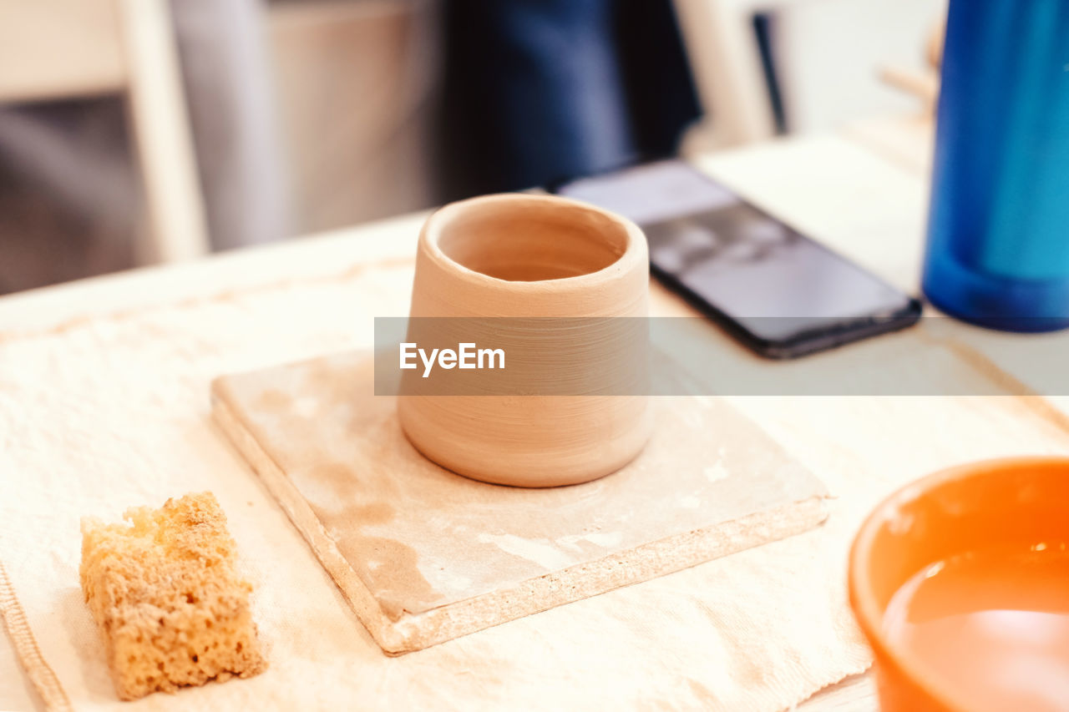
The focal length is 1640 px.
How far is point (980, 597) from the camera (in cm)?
43.5
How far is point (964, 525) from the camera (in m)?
0.441
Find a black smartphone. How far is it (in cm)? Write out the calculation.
Pixel: (747, 262)
Opposite edges: (576, 179), (894, 330)
Apparent span = √((894 - 576)² + (330 - 179)²) = 352 px
True span ≈ 13.5 cm
Distance from the camera = focal length · true span / apparent span = 1640 · 13.5 / 352 = 62.9 cm
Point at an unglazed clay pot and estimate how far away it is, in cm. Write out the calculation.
Pixel: (530, 286)
Opposite edges: (528, 197), (530, 486)
Apparent span = √((530 - 528)² + (486 - 197)²) = 289 px
True span ≈ 8.8 cm
Distance from the camera = focal length · true span / apparent span = 1640 · 8.8 / 289 = 49.9 cm
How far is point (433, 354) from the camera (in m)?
0.496
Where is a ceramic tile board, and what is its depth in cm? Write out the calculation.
Pixel: (499, 532)
Opposite edges: (264, 481), (816, 524)
Apparent span = √((816 - 264)² + (524 - 481)²) = 554 px
True span ≈ 16.8 cm
Distance from the camera = focal length · true span / apparent span = 1640 · 16.8 / 554 = 49.7 cm
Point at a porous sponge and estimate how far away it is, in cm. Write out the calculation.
Pixel: (170, 597)
Opposite edges: (138, 507), (200, 684)
Apparent span = √((200 - 138)² + (684 - 507)²) = 188 px
True span ≈ 5.1 cm
Distance from the camera = focal length · true span / apparent span = 1640 · 5.1 / 188 = 44.5 cm
